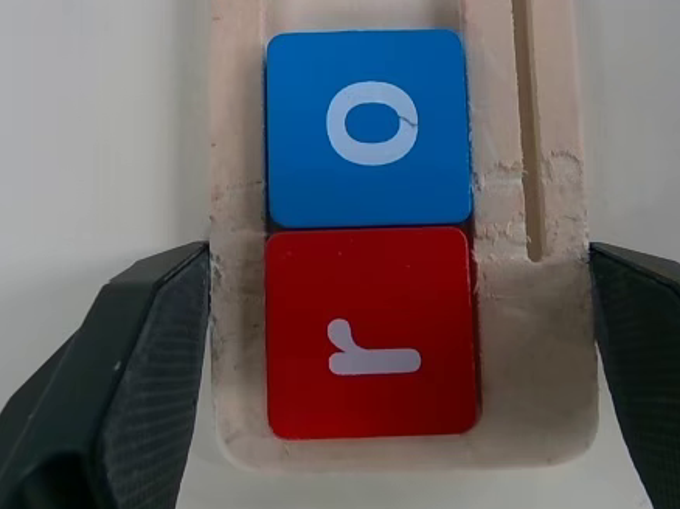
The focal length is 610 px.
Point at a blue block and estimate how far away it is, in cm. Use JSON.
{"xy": [368, 128], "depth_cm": 9.7}
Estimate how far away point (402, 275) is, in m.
0.093
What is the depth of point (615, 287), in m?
0.090
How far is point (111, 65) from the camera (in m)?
0.112
